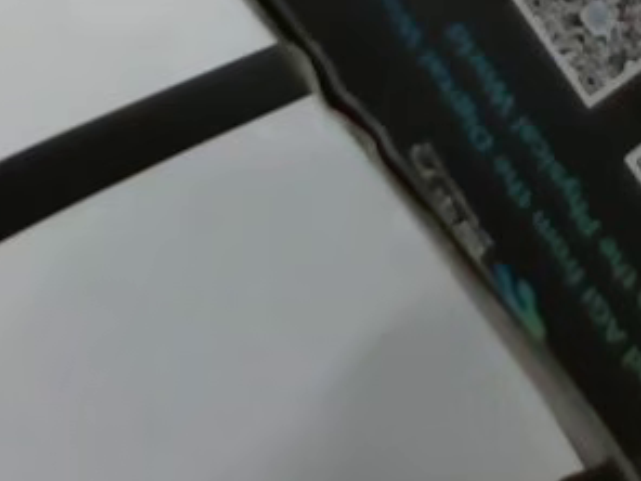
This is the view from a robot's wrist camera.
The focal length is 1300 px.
Input: Where along the depth axis is pixel x=70, y=152, counting from the camera in millimeters? No need to be exact. Leave out the unit.
Output: 296
Input: From the camera's point of view, is pixel x=289, y=323 more than 600 millimetres away? Answer yes or no.
Output: No
Input: Find the real distance, not the image one, between pixel x=70, y=152 and pixel x=306, y=300. (Unit: millimeters) No need to be exact. Leave out the unit.
Output: 64
Input: I'm wondering how far pixel x=282, y=196 is from pixel x=440, y=479. (Unit: millimeters) No need to be exact. Leave out the unit.
Output: 77
Input: What is the Euclidean distance between pixel x=72, y=131 and pixel x=289, y=323 in millimeters? No need to be exact. Leave out the unit.
Output: 67
Input: How far back from the lens is pixel x=306, y=300 in millimeters? No need to be exact. Leave out the unit.
Output: 308
Input: At what distance from the camera does pixel x=72, y=131 appear in millimeters? No need to be exact. Leave out the unit.
Output: 300
